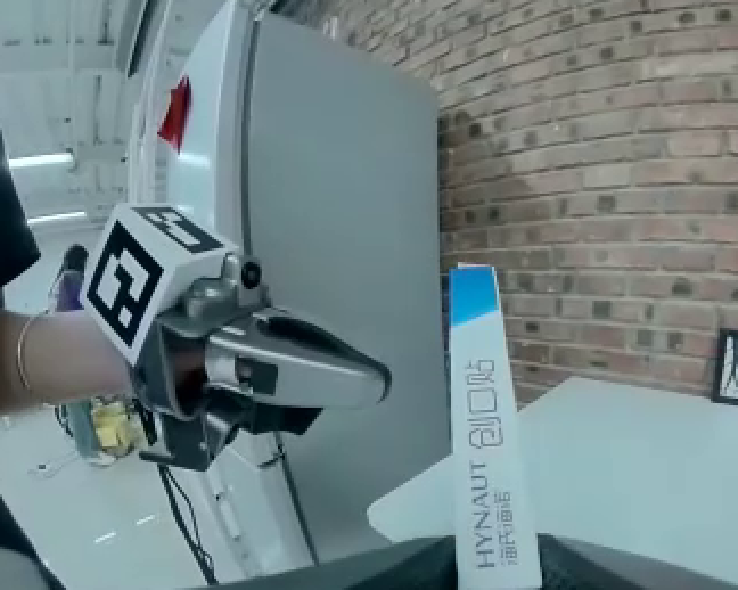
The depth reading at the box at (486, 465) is 0.10 metres.
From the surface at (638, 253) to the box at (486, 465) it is 0.72 metres.
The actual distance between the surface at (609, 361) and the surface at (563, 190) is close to 0.42 metres.
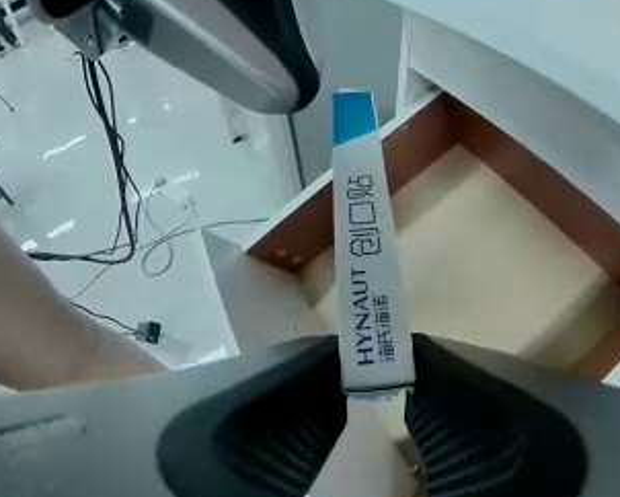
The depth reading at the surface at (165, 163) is 1.20 metres.
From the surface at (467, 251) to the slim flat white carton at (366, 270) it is 0.25 metres.
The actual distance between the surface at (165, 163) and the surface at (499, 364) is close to 1.34 metres.
